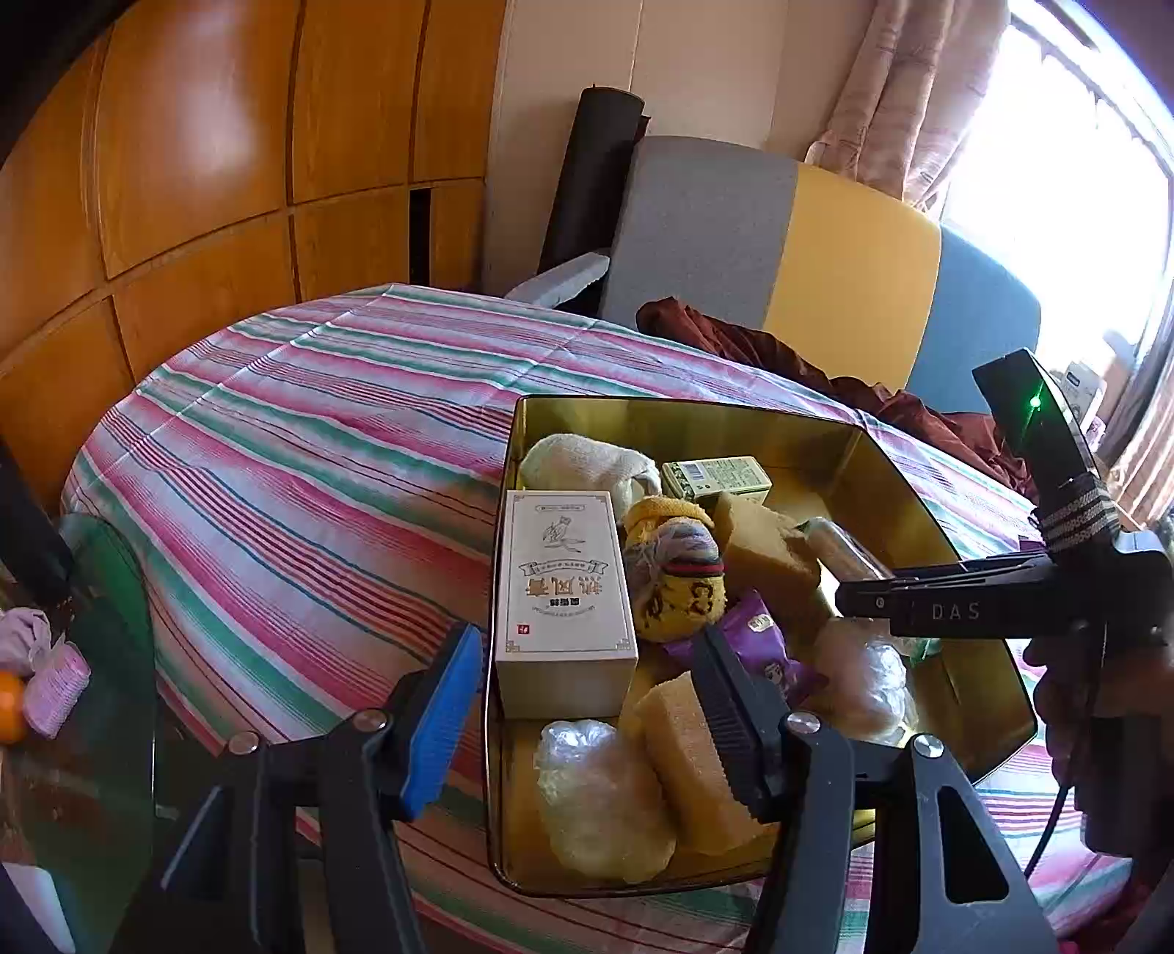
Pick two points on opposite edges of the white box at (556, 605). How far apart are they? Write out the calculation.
Actual span ~ 5.0 cm
Opposite edges: (497, 605), (629, 605)
Apparent span = 629 - 497 = 132 px
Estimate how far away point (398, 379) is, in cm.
39.2
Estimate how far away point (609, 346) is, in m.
0.480
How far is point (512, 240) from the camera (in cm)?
121.1
